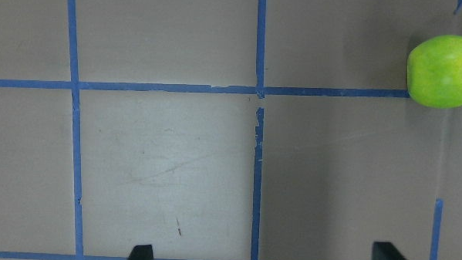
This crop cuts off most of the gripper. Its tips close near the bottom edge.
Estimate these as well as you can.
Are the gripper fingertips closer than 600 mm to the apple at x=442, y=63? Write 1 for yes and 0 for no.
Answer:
1
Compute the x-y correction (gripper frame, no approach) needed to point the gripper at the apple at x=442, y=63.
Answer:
right 210 mm and up 95 mm
